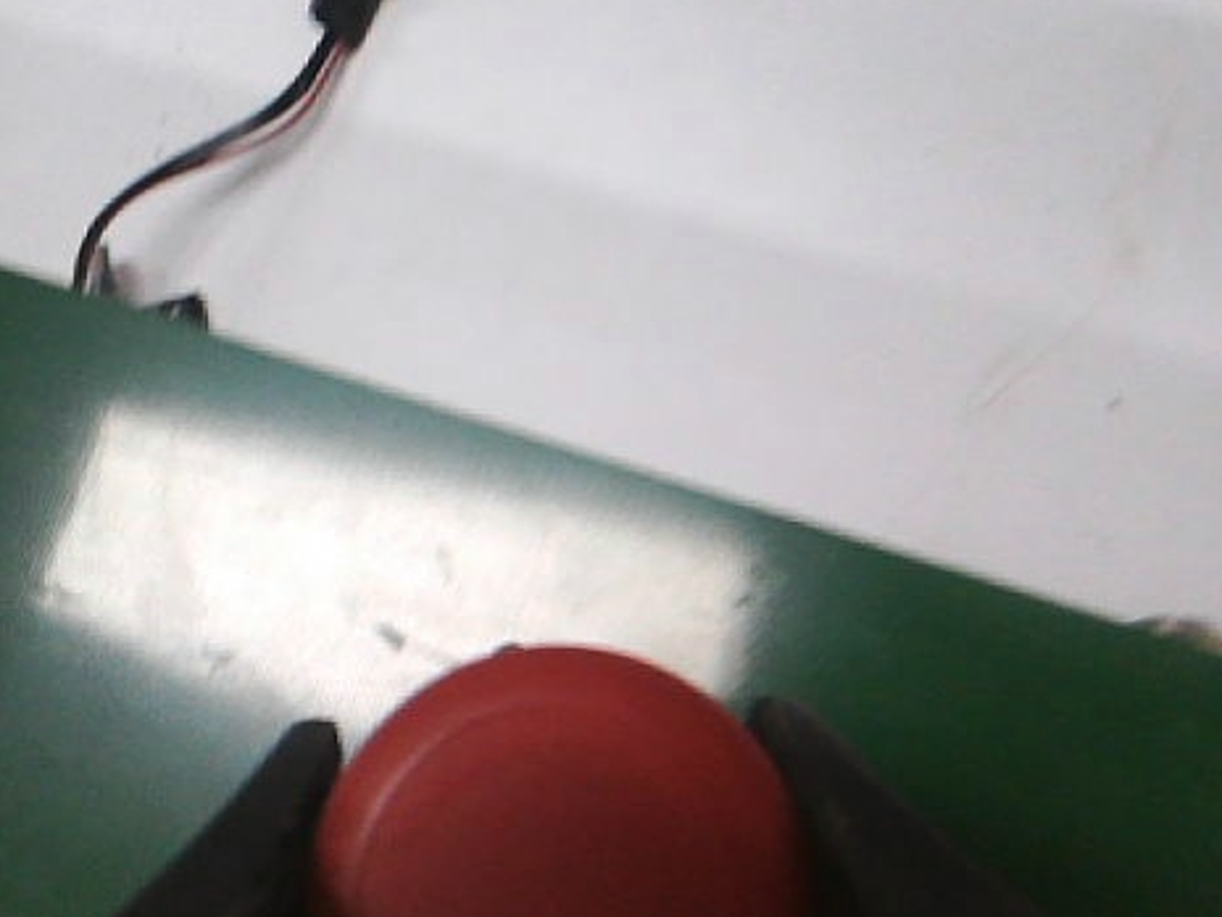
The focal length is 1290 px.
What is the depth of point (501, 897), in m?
0.086
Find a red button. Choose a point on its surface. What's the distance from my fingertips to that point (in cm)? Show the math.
Where the fingertips would meet: pixel (570, 815), depth: about 11.7 cm
Red button: pixel (559, 886), depth: about 8.6 cm
Ahead = object depth - fingertip depth = 8.6 - 11.7 = -3.1 cm
Right of the fingertips: about -0.2 cm
Down from the fingertips: about -0.4 cm
Distance = sqrt(ahead^2 + right^2 + down^2) = sqrt((-3.1)^2 + (-0.2)^2 + (-0.4)^2) = 3.1 cm
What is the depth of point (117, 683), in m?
0.214
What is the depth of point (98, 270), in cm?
30.3
